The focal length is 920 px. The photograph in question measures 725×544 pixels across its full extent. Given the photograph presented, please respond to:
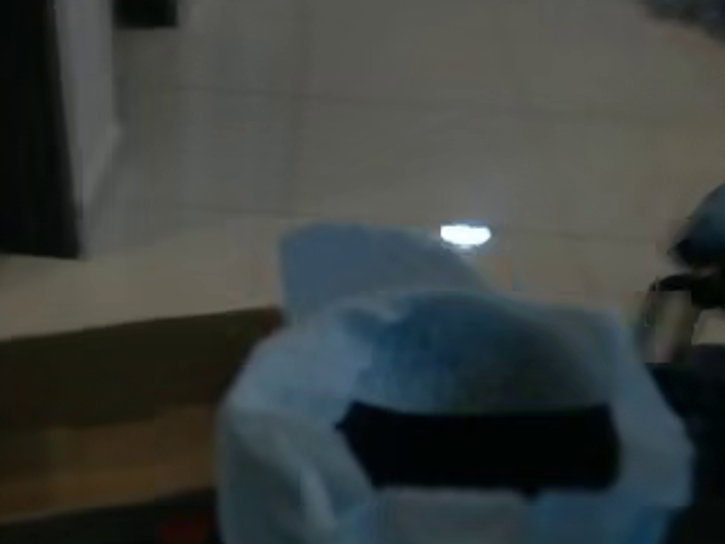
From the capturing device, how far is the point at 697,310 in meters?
0.37

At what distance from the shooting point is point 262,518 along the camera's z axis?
4.31 inches

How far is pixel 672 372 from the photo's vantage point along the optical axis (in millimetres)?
339

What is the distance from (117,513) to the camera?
883mm

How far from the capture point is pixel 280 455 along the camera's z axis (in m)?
0.11
